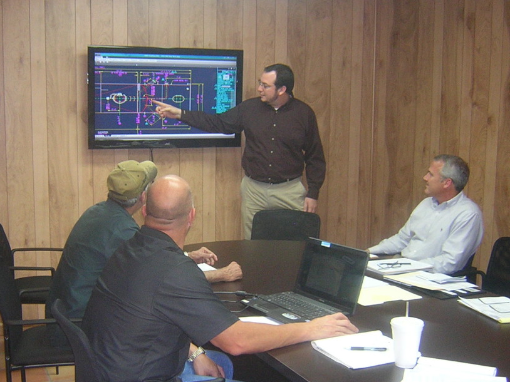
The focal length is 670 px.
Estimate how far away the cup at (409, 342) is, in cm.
204.3
